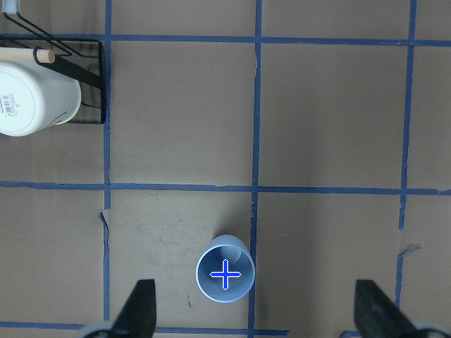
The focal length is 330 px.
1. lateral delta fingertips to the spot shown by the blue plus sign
left: 18 millimetres
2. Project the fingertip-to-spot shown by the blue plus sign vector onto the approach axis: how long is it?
342 millimetres
